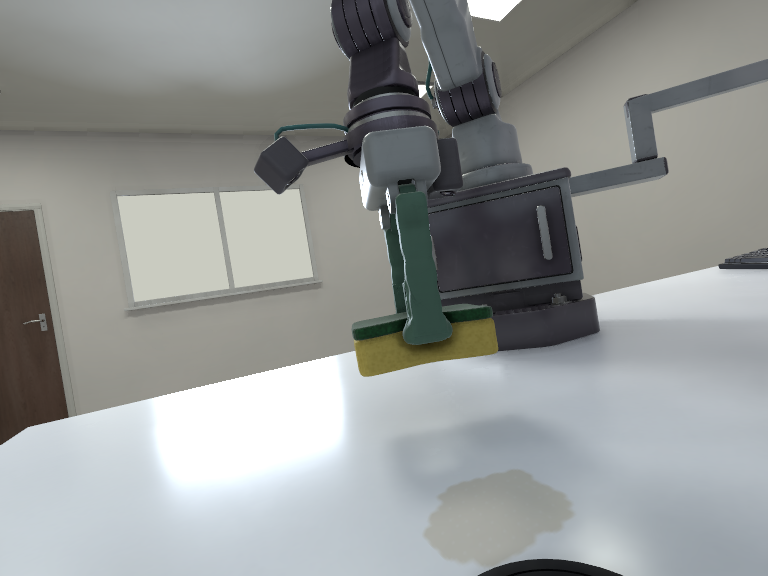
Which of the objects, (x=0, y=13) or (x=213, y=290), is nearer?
(x=0, y=13)

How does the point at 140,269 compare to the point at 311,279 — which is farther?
the point at 311,279

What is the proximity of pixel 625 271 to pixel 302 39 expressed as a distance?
3.206m

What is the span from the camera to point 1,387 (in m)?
3.316

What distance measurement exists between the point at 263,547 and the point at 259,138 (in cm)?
471.7

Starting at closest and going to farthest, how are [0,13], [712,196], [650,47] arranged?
[0,13] → [712,196] → [650,47]

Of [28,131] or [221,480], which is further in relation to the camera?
[28,131]

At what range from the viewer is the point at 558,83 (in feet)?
12.289

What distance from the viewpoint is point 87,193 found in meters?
3.651

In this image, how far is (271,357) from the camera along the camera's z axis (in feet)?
13.981

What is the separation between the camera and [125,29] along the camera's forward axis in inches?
98.09

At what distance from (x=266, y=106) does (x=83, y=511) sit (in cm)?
408.1

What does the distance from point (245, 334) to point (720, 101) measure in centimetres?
438.3

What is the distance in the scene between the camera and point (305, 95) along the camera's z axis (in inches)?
144.26

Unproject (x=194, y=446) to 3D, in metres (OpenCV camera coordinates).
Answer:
(-0.155, 0.129, 0.323)

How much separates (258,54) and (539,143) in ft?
9.050

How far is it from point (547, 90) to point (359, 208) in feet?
7.627

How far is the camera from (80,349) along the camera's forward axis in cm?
355.8

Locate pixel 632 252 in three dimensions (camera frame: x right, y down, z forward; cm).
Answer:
(210.8, -30.1, 335.9)

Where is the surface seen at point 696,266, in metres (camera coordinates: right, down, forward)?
(2.329, -0.160, 2.951)

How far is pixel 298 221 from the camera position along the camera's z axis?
4.466m

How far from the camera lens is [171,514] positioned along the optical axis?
21.7cm

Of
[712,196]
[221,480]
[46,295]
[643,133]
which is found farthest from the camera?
[46,295]
